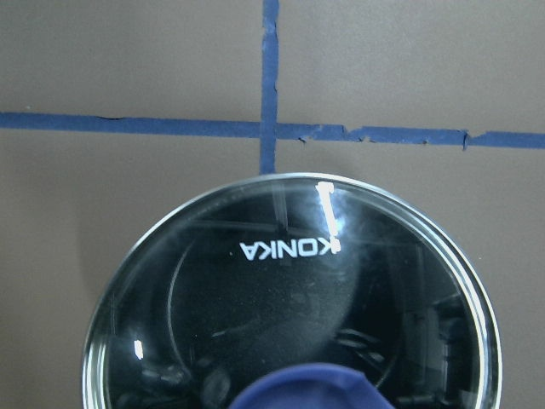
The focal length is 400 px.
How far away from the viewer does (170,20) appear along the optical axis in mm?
241

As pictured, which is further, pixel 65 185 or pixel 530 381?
pixel 530 381

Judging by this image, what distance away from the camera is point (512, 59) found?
0.822ft

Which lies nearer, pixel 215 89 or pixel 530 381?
pixel 215 89

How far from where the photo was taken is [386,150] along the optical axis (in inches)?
9.89

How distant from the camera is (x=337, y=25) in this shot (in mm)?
245

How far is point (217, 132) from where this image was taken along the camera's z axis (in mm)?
246

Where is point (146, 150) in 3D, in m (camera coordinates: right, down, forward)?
(-0.079, -0.035, 0.245)

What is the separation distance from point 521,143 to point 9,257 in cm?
33.3

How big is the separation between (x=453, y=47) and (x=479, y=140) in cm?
6.1

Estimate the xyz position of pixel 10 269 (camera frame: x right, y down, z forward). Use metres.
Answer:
(-0.164, 0.039, 0.247)

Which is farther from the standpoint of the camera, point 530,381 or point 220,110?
point 530,381

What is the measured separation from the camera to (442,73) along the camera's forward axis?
25.0cm

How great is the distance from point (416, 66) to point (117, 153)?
19.4 cm

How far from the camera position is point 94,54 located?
241 mm

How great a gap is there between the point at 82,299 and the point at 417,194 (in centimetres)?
22.3

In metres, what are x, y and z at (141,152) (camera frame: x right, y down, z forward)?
(-0.081, -0.033, 0.245)

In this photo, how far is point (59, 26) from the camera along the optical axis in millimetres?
239

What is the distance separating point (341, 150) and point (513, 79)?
11.9 cm

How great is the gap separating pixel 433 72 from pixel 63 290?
0.27 m

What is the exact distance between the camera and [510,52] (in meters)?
0.25
